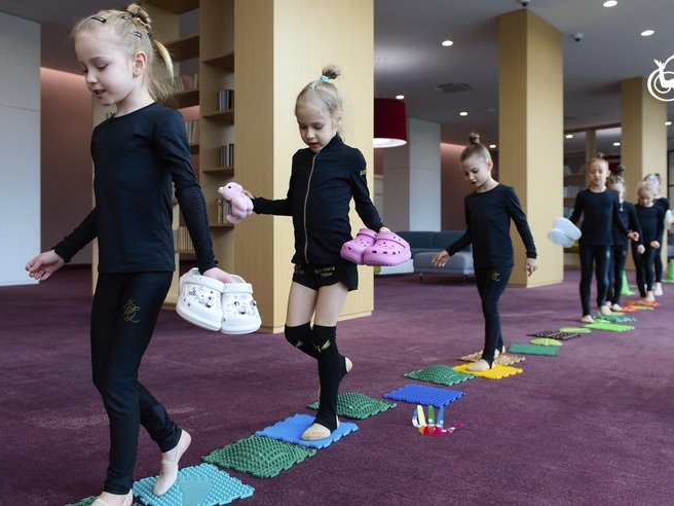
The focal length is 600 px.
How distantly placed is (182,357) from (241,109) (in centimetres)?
207

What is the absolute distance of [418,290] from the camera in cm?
807

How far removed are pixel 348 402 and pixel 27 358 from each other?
2182mm

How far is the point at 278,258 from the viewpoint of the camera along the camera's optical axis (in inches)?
177

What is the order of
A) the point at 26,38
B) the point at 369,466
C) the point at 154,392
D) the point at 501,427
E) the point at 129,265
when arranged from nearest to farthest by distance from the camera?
the point at 129,265
the point at 369,466
the point at 501,427
the point at 154,392
the point at 26,38

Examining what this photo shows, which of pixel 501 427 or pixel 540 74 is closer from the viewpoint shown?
pixel 501 427

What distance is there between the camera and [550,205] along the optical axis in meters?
8.81

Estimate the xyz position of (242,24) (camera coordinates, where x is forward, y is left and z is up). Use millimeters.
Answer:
(4720, 740, 1801)

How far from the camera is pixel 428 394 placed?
2708mm

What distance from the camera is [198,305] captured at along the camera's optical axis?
143cm

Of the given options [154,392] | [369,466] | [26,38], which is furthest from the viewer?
[26,38]

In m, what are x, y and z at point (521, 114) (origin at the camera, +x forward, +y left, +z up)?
(8.31, -2.57, 1.93)

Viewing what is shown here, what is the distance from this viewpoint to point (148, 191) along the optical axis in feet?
5.00

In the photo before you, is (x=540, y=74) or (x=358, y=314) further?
(x=540, y=74)

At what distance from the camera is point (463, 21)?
334 inches

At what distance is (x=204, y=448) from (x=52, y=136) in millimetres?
11292

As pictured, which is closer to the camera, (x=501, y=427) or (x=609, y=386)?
(x=501, y=427)

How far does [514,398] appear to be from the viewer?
2731 mm

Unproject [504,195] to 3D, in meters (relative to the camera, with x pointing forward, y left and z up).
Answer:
(3.28, -0.92, 0.31)

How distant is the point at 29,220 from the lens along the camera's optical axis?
849 cm

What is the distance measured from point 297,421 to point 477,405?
0.82 metres

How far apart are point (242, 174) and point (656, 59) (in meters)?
8.82

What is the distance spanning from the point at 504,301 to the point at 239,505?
5393 millimetres
